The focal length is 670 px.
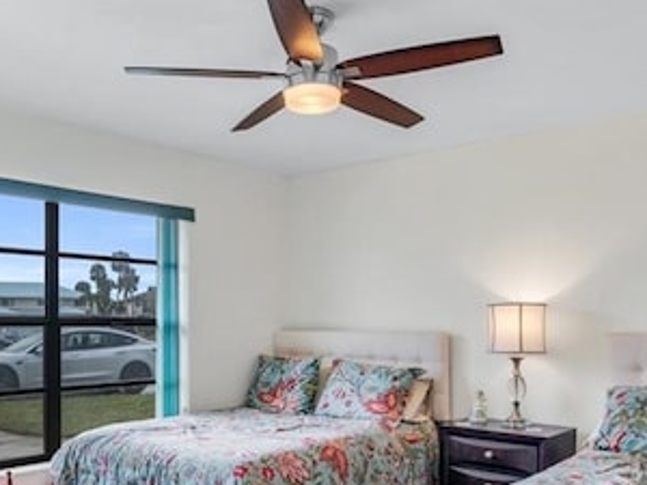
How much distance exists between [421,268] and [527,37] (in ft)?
6.75

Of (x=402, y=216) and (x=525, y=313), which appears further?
(x=402, y=216)

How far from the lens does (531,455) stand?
360 cm

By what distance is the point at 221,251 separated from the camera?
195 inches

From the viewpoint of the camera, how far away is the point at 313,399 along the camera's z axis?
14.9ft

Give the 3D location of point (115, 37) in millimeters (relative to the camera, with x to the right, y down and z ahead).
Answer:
(-865, -834, 2840)

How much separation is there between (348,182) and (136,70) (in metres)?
2.84

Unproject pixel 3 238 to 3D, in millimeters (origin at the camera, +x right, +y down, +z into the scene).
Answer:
(-1915, -19, 3927)

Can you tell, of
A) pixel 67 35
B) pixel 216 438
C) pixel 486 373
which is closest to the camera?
pixel 67 35

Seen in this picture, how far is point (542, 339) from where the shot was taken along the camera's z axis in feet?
13.2

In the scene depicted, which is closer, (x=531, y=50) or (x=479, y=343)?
(x=531, y=50)

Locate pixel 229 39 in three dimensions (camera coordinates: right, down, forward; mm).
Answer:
(-395, -826, 2875)

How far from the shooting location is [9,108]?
3.76 m

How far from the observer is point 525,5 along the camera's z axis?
2668mm

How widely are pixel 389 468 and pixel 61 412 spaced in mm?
2041

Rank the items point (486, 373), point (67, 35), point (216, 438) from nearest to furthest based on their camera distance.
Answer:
point (67, 35) < point (216, 438) < point (486, 373)

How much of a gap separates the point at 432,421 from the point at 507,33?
2.43m

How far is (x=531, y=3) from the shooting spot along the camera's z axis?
2651mm

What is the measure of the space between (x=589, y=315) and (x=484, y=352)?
70 cm

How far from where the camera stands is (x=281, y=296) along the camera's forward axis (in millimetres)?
5426

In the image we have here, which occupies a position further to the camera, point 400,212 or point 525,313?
point 400,212

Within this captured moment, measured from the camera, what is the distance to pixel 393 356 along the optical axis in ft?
15.2

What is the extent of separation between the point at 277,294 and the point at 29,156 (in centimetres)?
222
